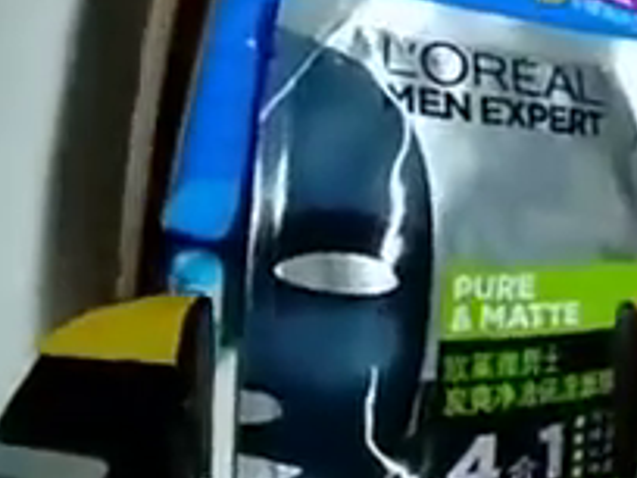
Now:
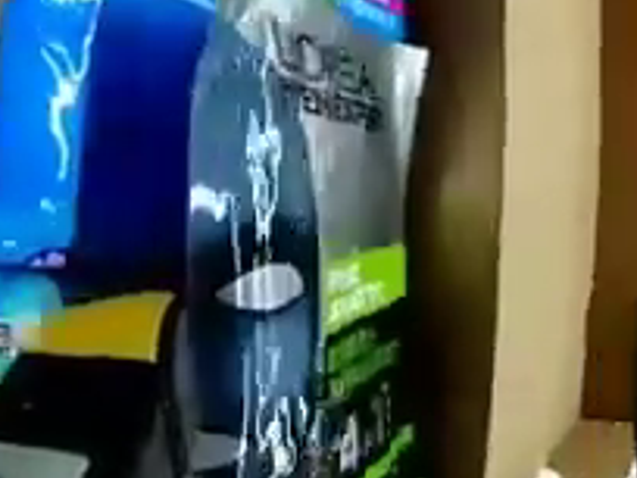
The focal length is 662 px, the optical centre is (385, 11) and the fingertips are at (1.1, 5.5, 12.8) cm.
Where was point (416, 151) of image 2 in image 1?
out of view
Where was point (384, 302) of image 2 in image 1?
[586, 324]
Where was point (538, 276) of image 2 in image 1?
out of view
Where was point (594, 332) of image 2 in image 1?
out of view
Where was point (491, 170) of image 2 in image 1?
out of view
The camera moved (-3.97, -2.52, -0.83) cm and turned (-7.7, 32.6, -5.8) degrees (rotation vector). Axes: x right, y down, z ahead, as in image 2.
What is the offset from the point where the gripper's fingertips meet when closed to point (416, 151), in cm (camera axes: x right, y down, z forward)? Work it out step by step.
In image 1: out of view, so can't triangulate
Estimated depth ~ 21.8 cm
Right of the camera = (x - centre x) * depth / focal length = (416 - 385) * 21.8 / 662 = 1.0 cm
Down from the camera = (y - centre y) * depth / focal length = (151 - 11) * 21.8 / 662 = 4.6 cm
Offset = (right, down, depth) - fingertips = (1.0, 4.6, 21.8) - (1.1, 5.5, 12.8) = (-0.1, -0.9, 9.0) cm
Would closing now pinch that exact spot? no
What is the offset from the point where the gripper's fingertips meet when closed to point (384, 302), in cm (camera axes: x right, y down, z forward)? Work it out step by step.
In image 1: (586, 324)
Lens distortion: too large to triangulate
Estimated depth ~ 18.9 cm
Right of the camera ~ 0.0 cm
Down from the camera ~ 8.9 cm
Offset = (right, down, depth) - fingertips = (0.0, 8.9, 18.9) - (1.1, 5.5, 12.8) = (-1.1, 3.4, 6.1) cm
Would closing now pinch that exact spot? no
